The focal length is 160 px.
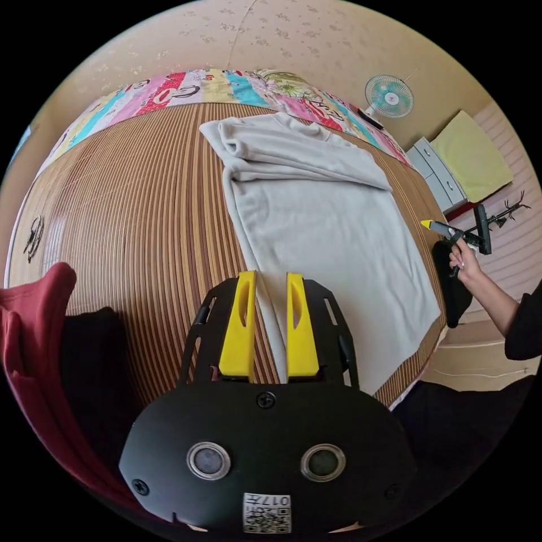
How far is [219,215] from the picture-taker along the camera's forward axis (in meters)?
0.21

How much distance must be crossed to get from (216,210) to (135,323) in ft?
0.61

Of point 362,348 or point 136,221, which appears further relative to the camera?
point 362,348

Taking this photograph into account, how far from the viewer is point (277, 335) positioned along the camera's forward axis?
0.592ft

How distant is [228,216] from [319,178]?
22.2 centimetres

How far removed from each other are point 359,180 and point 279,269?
0.35 m

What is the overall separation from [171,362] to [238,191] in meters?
0.25

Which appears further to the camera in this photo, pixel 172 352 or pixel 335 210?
pixel 335 210

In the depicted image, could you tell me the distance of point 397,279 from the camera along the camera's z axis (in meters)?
0.30

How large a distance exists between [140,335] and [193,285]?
0.09m

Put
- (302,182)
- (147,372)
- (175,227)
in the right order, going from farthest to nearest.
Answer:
1. (302,182)
2. (175,227)
3. (147,372)

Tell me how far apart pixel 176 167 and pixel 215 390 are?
31.5cm

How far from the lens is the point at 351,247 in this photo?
0.917 feet

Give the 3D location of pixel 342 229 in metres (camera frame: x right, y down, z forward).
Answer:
(0.132, -0.091, 0.283)

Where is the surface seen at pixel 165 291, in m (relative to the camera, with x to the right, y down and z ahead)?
(-0.132, 0.018, 0.167)

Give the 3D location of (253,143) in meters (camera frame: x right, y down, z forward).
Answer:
(-0.040, -0.257, 0.244)

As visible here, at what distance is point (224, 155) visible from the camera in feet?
0.71

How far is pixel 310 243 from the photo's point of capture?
9.76 inches

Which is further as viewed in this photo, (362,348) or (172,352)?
(362,348)

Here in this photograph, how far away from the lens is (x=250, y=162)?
0.752 ft

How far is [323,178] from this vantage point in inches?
11.89

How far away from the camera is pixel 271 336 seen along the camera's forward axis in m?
0.18

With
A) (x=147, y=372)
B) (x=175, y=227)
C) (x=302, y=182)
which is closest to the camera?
(x=147, y=372)
